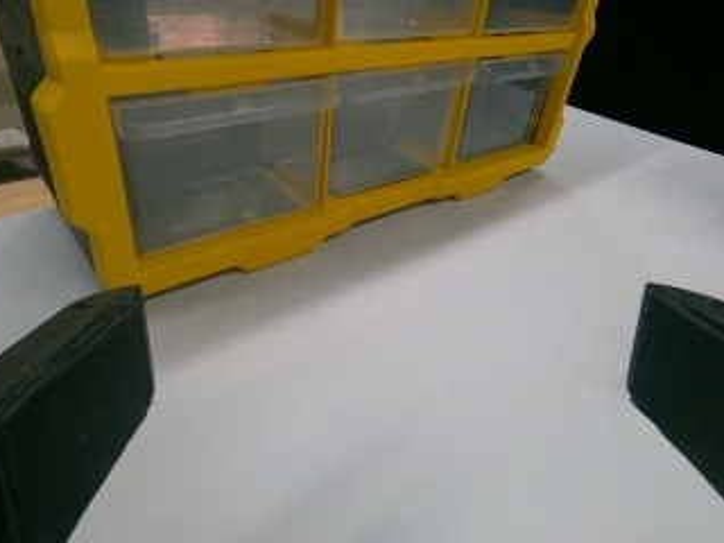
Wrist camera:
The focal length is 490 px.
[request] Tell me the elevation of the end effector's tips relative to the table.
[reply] 10.5 cm.
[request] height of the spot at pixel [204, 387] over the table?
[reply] 0.0 cm.
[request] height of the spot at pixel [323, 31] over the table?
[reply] 12.8 cm.
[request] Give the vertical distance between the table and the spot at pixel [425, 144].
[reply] 4.9 cm.
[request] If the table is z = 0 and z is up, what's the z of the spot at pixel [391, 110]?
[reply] 7.8 cm.
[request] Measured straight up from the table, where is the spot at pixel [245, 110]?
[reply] 9.9 cm.
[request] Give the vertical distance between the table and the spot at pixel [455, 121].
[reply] 6.3 cm.
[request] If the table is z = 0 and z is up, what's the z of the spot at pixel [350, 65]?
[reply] 11.1 cm.
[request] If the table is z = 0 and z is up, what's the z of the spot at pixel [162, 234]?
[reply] 3.7 cm.
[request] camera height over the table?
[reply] 17.6 cm.
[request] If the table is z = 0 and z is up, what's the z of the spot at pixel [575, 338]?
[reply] 0.0 cm.
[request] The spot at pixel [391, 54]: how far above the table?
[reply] 11.5 cm.
